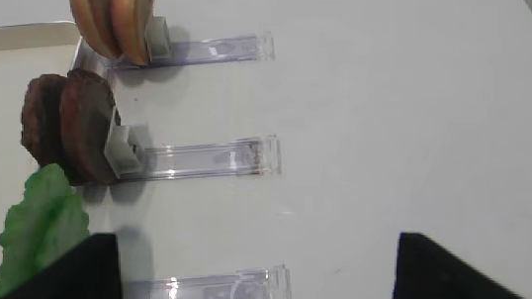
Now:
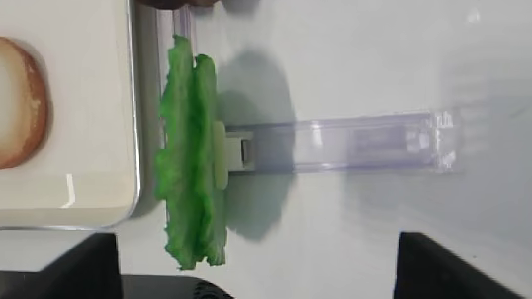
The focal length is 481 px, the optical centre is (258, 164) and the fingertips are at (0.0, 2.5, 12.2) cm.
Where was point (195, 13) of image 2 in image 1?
[87, 201]
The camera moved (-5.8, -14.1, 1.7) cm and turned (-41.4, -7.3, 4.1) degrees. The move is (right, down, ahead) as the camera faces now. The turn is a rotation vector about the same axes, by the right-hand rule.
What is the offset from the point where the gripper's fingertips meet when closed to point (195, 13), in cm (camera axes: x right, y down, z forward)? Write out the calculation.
Match in image 1: (87, 201)
Lens distortion: small
With the camera's turn undone = (87, 201) rotated by (41.4, 7.3, -4.1) degrees = (114, -177)
Disparity in y = -177 − 13 = -190 px
Pixels from centre = -177 − 164 = -341 px
Depth = (focal length × move down − pixels from centre × move ahead) ÷ disparity = (481 × (-14.1) − (-341) × 1.7) ÷ (-190) = (-6782.1 − (-579.7)) ÷ (-190) = -6202.4 ÷ (-190) = 32.6 cm
Right of the camera = (x − centre x) × depth ÷ focal length = (195 − 258) × 32.6 ÷ 481 = -4.3 cm
Down from the camera = (y − centre y) × depth ÷ focal length = (13 − 164) × 32.6 ÷ 481 = -10.2 cm
From the fingertips = (right, down, depth) − fingertips = (-4.3, -10.2, 32.6) − (0.0, 2.5, 12.2) = (-4.3, -12.7, 20.4) cm
Would closing now pinch that exact spot? no
